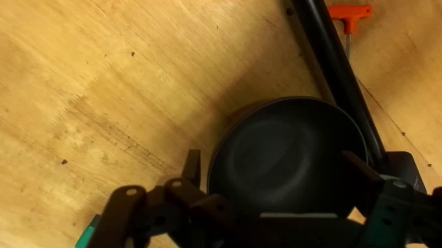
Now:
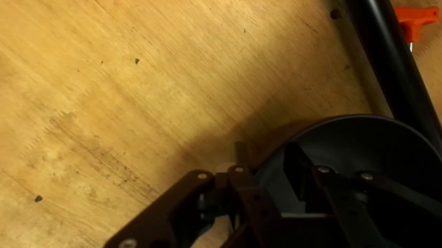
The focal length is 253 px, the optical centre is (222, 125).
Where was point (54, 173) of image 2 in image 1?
[74, 143]
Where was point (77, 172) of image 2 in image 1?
[92, 141]
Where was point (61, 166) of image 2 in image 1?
[79, 137]
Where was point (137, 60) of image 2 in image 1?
[133, 53]
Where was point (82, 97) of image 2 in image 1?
[92, 83]
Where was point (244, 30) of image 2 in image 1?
[217, 26]
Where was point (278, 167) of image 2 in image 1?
[245, 134]
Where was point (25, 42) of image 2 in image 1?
[44, 41]
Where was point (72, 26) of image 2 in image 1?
[80, 27]
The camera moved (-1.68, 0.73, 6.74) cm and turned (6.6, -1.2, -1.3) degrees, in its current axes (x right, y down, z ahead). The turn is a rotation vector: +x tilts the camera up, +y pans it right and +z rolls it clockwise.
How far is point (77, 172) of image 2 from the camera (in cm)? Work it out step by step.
Same point in image 1: (92, 141)
Lens distortion: small
Corrected for the turn = (92, 141) rotated by (-6.6, 1.2, 1.3) degrees = (96, 167)
Parallax in x = 96 - 77 = 19 px
Pixels from centre = 96 - 222 = -126 px
Depth = (focal length * move right - pixels from centre * move ahead) / parallax = (253 * (-1.68) - (-126) * 6.74) / 19 = (-425.04 - (-849.24)) / 19 = 424.2 / 19 = 22.3 cm
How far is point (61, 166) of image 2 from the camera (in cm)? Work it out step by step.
Same point in image 1: (79, 137)
Lens distortion: small
Corrected for the turn = (79, 137) rotated by (-6.6, 1.2, 1.3) degrees = (84, 163)
Parallax in x = 84 - 61 = 23 px
Pixels from centre = 84 - 222 = -138 px
Depth = (focal length * move right - pixels from centre * move ahead) / parallax = (253 * (-1.68) - (-138) * 6.74) / 23 = (-425.04 - (-930.12)) / 23 = 505.08 / 23 = 22.0 cm
